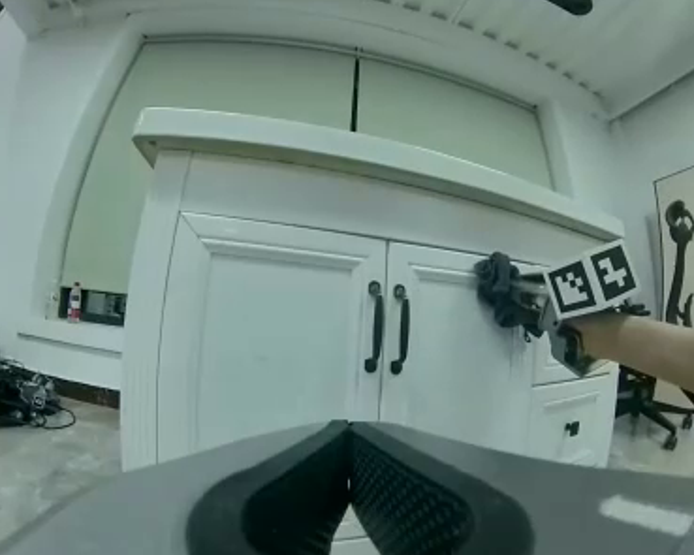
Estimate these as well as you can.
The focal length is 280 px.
cabinet position in the image: <299, 345>
farther from camera (the point at <104, 157> vs the point at <559, 412>): The point at <104, 157>.
front-most of the point at <409, 53>, the point at <392, 226>: The point at <392, 226>.
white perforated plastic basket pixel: Can't see any white perforated plastic basket.
